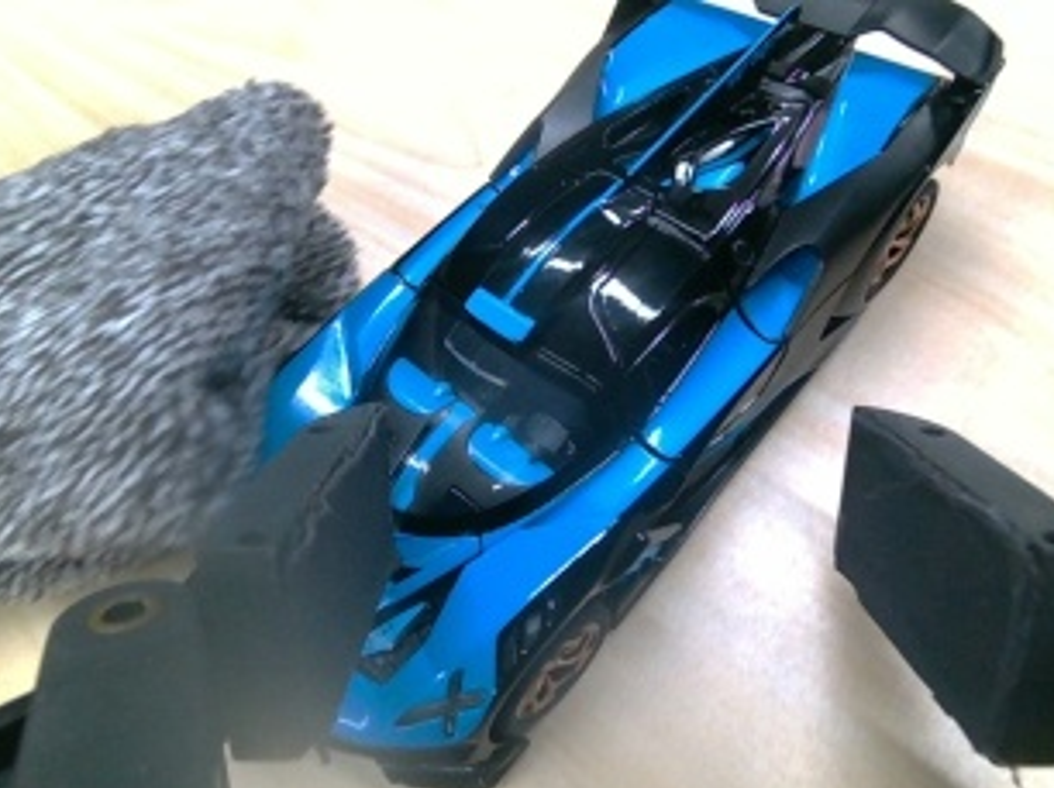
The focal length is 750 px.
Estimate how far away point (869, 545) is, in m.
0.085
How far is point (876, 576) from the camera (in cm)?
8.3
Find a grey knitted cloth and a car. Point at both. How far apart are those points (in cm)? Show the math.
Grey knitted cloth: at (70, 304), depth ~ 10.3 cm
Car: at (583, 345), depth ~ 10.8 cm
Difference in the image plane ~ 7.2 cm
Depth difference = 10.8 - 10.3 = 0.5 cm
Total distance = sqrt(difference in the image plane**2 + depth difference**2) = sqrt(7.2**2 + 0.5**2) = 7.2 cm
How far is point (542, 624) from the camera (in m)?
0.089
